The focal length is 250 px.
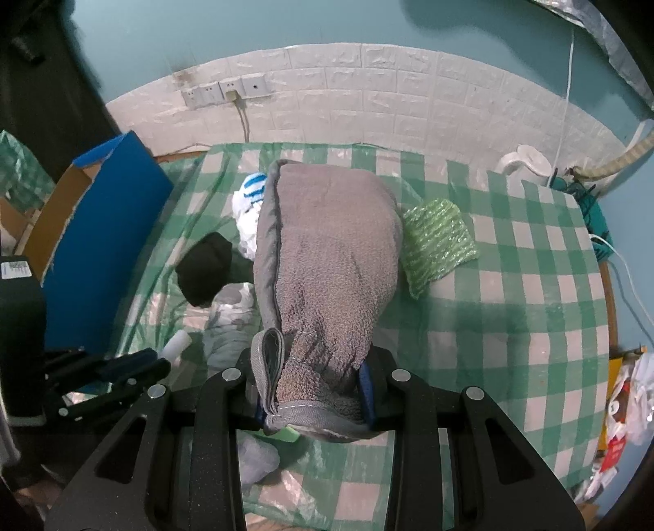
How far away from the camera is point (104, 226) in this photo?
0.669 ft

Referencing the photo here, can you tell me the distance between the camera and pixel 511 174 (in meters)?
0.480

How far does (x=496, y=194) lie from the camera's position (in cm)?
24.8

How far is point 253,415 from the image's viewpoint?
6.5cm

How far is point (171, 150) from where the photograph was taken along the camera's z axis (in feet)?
3.031

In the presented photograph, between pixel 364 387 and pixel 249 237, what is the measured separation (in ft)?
0.587

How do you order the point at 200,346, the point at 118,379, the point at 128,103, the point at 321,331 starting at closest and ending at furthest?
the point at 321,331, the point at 118,379, the point at 200,346, the point at 128,103

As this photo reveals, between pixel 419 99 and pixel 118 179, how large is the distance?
71.6 cm

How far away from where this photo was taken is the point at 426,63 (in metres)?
0.447

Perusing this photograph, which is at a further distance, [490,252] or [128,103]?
[128,103]

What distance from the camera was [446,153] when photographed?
691 millimetres

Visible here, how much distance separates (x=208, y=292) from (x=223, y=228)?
0.282ft

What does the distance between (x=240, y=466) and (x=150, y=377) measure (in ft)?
0.305

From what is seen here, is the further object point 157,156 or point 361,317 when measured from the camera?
point 157,156

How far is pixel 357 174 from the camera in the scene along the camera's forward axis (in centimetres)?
17.9

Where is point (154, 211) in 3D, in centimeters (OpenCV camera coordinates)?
(-21.5, -7.0, 28.1)

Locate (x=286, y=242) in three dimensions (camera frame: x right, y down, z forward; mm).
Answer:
(-17, -13, 143)

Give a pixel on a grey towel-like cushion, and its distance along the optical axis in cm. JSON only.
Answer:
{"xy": [327, 253], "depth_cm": 13.1}
